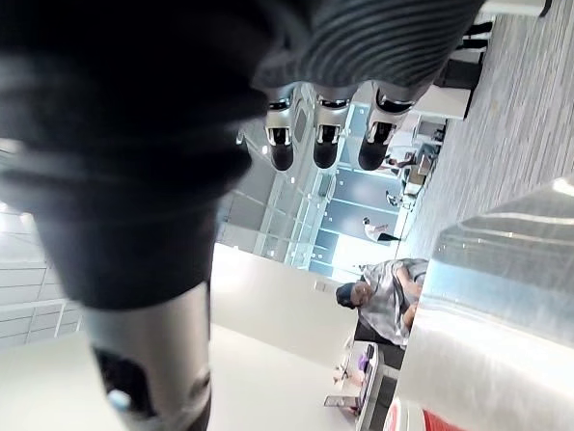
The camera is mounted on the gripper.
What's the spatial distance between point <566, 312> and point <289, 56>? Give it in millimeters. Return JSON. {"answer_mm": 243}
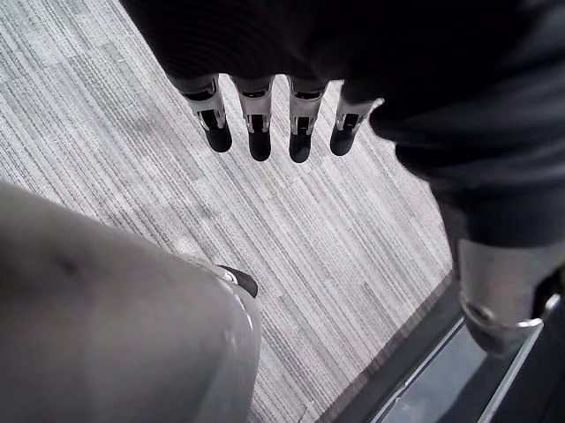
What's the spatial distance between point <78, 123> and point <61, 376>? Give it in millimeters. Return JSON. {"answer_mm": 594}
